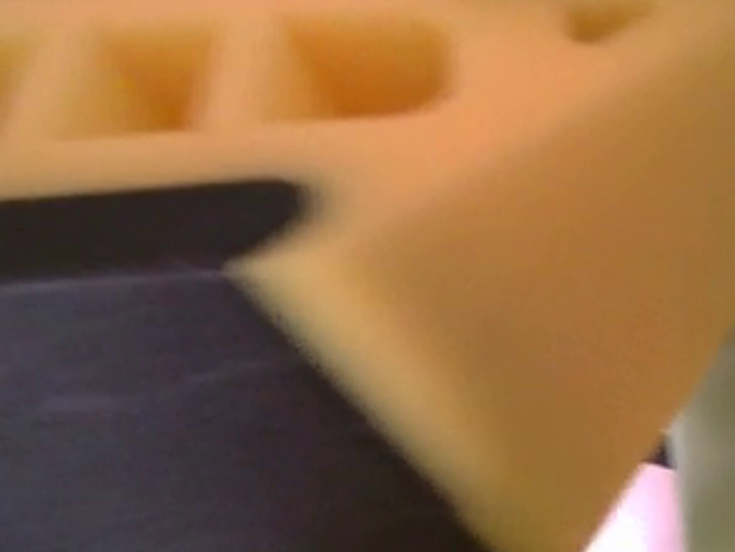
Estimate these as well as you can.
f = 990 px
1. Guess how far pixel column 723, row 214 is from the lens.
I'd say 0.060 metres.
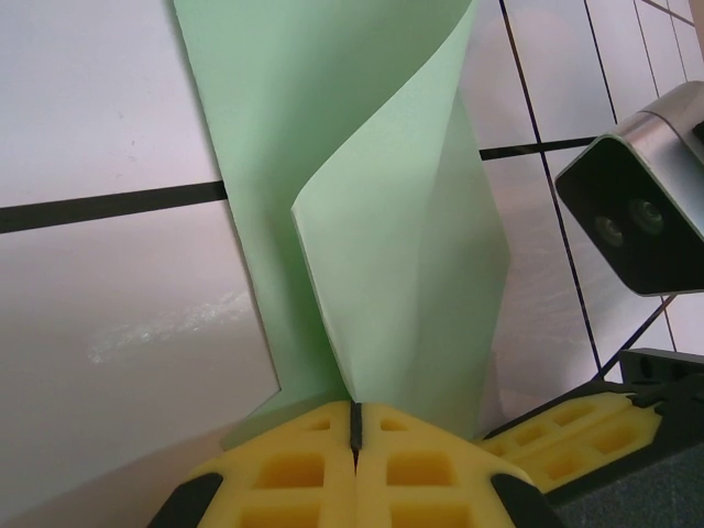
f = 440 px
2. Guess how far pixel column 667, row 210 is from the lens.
I'd say 0.096 metres.
